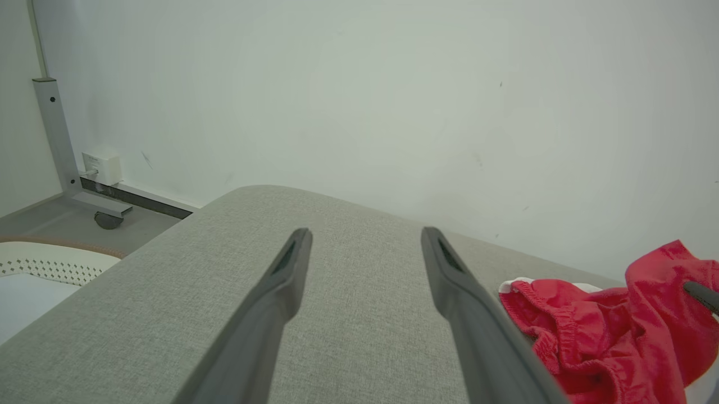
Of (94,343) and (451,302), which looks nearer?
(451,302)

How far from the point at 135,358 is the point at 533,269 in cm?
45.4

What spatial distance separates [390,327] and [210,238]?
0.721 ft

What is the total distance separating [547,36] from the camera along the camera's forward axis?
0.533 meters

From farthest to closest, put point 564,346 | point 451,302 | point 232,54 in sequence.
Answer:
point 232,54 → point 564,346 → point 451,302

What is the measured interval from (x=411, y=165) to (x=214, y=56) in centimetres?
53.7

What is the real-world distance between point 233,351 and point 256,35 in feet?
2.332

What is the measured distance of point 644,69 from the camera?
0.526 m

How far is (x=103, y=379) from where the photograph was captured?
6.68 inches

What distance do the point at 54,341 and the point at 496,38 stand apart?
2.443ft

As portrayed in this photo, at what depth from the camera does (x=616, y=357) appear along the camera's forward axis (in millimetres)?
206

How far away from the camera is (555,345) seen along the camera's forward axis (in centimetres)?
22.3

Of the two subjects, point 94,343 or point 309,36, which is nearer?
point 94,343

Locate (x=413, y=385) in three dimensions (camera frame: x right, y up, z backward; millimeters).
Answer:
(42, -141, -201)

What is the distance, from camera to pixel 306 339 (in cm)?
21.8

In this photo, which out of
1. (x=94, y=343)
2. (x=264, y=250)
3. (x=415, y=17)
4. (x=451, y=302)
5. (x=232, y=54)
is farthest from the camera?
(x=232, y=54)

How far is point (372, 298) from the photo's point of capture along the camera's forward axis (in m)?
0.268

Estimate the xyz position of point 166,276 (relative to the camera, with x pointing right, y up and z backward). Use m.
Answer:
(-0.178, -0.078, -0.257)

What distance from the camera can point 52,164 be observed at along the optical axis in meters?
0.680

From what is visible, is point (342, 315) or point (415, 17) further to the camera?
point (415, 17)

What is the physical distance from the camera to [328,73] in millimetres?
628

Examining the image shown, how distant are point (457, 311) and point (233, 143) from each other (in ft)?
2.533

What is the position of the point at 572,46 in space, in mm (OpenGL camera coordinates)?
(428, 292, -532)
